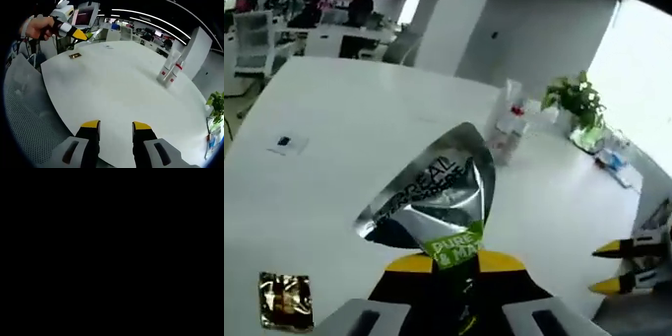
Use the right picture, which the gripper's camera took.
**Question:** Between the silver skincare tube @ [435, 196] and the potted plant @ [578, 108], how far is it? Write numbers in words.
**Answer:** one hundred fifteen centimetres

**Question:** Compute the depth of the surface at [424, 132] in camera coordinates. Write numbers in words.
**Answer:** forty-eight centimetres

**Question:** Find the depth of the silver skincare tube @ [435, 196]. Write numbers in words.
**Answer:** twelve centimetres

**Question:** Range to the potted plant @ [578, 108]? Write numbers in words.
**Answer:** ninety-five centimetres

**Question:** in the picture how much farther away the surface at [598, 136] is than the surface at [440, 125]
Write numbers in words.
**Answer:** forty-seven centimetres

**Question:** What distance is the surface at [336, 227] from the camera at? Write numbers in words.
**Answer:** twenty-two centimetres

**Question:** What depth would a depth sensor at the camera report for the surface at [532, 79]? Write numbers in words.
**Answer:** two hundred fifty-nine centimetres

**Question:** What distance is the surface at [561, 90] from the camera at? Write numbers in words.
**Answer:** ninety-nine centimetres

